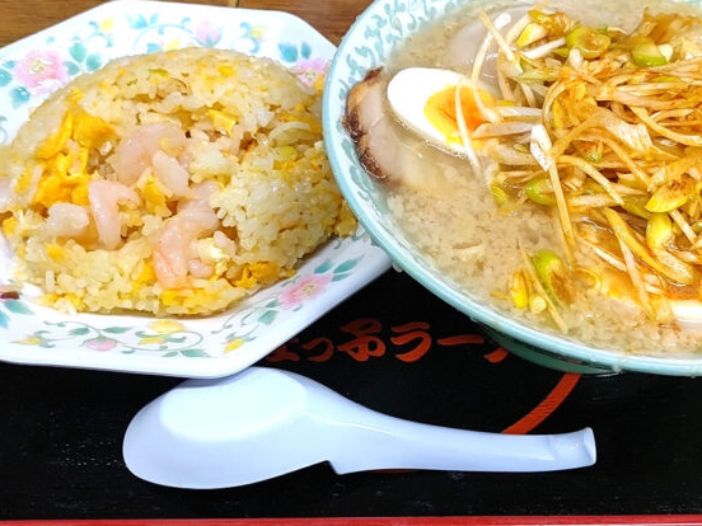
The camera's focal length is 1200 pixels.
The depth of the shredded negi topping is 41.6 centimetres.
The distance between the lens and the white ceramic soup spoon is 42.0 centimetres.
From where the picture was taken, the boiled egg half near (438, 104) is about 45.0 centimetres away.
